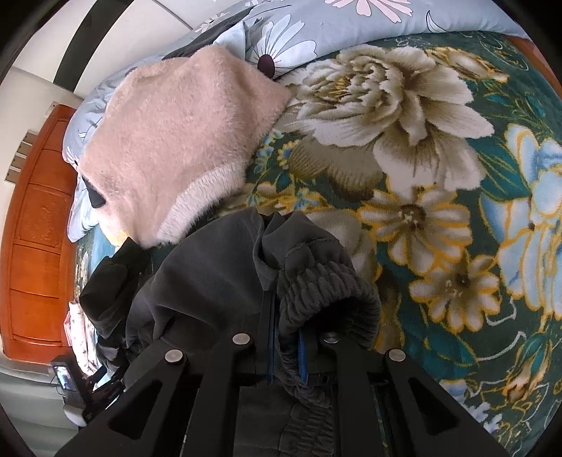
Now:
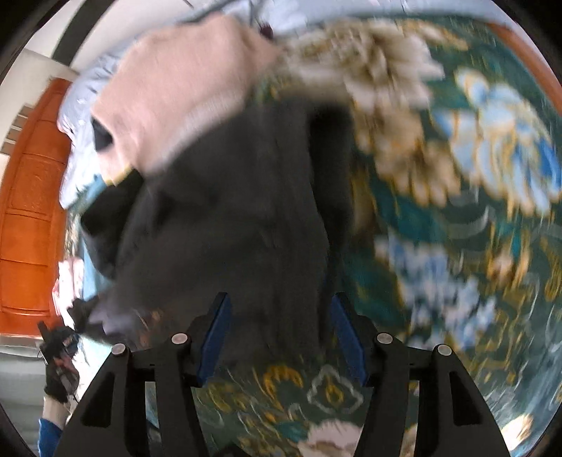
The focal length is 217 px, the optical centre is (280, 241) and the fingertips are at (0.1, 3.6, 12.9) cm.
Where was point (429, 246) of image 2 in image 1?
[451, 381]
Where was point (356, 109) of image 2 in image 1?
[390, 194]
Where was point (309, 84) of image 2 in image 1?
[325, 146]
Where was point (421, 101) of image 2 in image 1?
[469, 175]
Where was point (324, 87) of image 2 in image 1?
[345, 151]
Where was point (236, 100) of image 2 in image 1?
[234, 170]
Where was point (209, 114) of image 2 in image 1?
[203, 189]
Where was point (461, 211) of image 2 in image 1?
[493, 342]
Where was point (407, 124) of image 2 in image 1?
[453, 221]
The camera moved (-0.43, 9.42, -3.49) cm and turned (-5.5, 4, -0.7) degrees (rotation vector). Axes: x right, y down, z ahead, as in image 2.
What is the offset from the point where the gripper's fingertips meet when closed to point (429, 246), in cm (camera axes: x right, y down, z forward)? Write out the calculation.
Match in image 1: (451, 381)
Lens distortion: too large to triangulate
Depth by eye ≈ 15.3 cm
Right of the camera ≈ 12.8 cm
Down from the camera ≈ 0.4 cm
Offset = (right, down, depth) - fingertips = (12.8, 0.4, 15.3) - (0.1, 3.6, 12.9) = (12.7, -3.2, 2.4) cm
Would closing now pinch that exact spot? no
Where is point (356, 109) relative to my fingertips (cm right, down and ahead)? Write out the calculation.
Match in image 1: (390, 194)
Lens distortion: too large to triangulate
Depth by eye ≈ 19.7 cm
Right of the camera ≈ 8.5 cm
Down from the camera ≈ -14.7 cm
Offset = (right, down, depth) - fingertips = (8.5, -14.7, 19.7) - (0.1, 3.6, 12.9) = (8.4, -18.3, 6.8) cm
Would closing now pinch that exact spot? no
